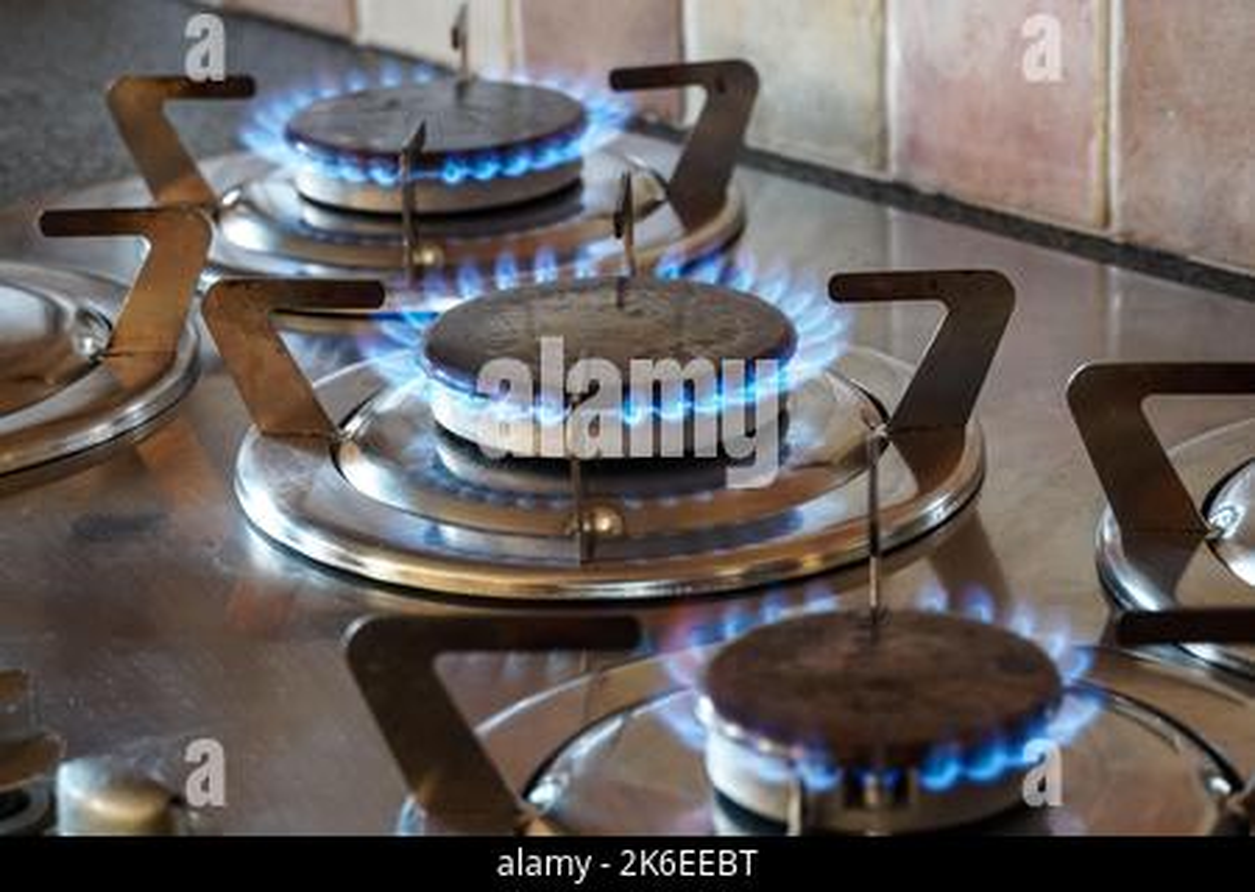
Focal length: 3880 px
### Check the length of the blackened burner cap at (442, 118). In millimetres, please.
97

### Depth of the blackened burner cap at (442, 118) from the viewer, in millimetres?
1279

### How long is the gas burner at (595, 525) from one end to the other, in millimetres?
199

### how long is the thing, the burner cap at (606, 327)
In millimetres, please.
100

